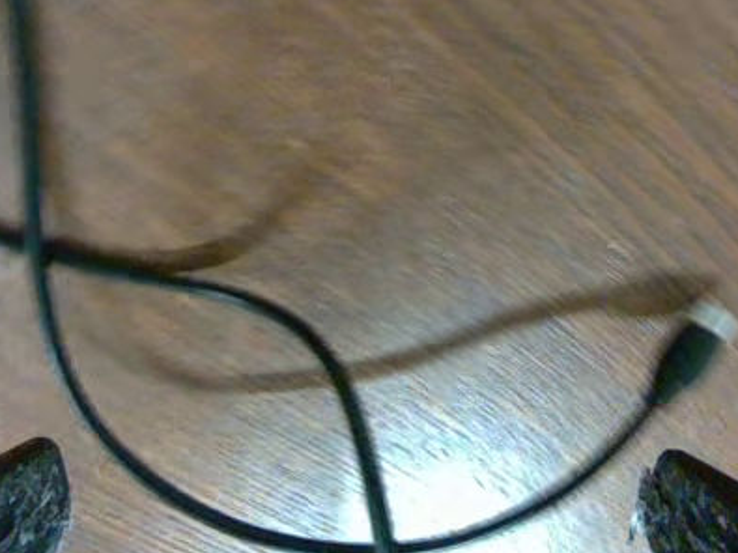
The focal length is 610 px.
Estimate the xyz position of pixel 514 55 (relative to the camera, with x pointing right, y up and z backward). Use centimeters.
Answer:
(2.9, 4.4, -11.9)

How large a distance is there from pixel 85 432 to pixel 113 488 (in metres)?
0.017

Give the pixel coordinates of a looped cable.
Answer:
(27,148)

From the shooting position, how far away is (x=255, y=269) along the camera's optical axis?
13.0cm

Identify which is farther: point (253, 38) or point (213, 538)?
point (213, 538)

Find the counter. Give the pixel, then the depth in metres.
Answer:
[555, 94], 0.123 metres

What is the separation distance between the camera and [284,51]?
11.5 centimetres

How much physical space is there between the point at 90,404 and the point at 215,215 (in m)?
0.053

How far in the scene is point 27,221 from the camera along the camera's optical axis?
12.1 centimetres

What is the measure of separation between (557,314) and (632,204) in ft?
0.097

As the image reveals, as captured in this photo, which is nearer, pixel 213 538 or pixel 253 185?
pixel 253 185

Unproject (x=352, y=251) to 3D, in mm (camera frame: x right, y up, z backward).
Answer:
(-4, 5, -130)

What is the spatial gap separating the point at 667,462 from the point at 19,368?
129 millimetres

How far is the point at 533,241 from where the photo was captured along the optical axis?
0.134 m

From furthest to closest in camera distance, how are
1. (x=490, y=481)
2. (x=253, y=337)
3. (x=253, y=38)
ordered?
1. (x=490, y=481)
2. (x=253, y=337)
3. (x=253, y=38)

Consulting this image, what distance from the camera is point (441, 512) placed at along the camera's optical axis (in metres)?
0.158

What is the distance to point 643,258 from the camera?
13.8cm

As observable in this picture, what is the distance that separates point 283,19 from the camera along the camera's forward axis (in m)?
0.113

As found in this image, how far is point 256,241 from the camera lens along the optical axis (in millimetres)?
128
